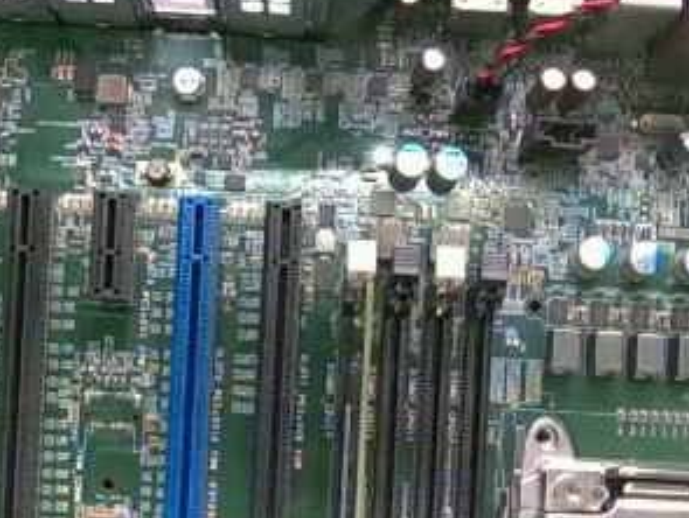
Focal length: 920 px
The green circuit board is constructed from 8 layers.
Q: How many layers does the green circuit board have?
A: The green circuit board has 8 layers.
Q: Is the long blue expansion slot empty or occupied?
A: It is empty.
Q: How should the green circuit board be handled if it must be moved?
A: It should be held by its edges, with the power disconnected and precautions taken against static discharge.
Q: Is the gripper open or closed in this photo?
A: No gripper is visible.
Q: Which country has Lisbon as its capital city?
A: Lisbon is the capital city of Portugal.
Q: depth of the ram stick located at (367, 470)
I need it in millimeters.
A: 222 mm
